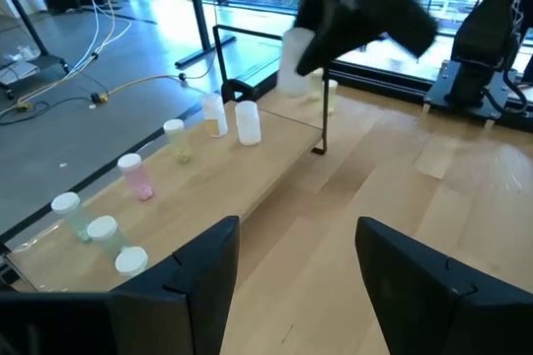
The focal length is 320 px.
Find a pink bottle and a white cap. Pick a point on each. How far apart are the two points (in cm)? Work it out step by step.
Pink bottle: pixel (130, 162), depth: about 38.3 cm
White cap: pixel (66, 201), depth: about 34.2 cm
Offset across the image: about 6.9 cm
Depth offset = 38.3 - 34.2 = 4.1 cm
Straight-line distance = sqrt(offset across the image^2 + depth offset^2) = sqrt(6.9^2 + 4.1^2) = 8.0 cm
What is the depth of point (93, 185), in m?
1.804
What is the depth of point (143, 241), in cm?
37.1
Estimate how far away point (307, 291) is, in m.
0.360
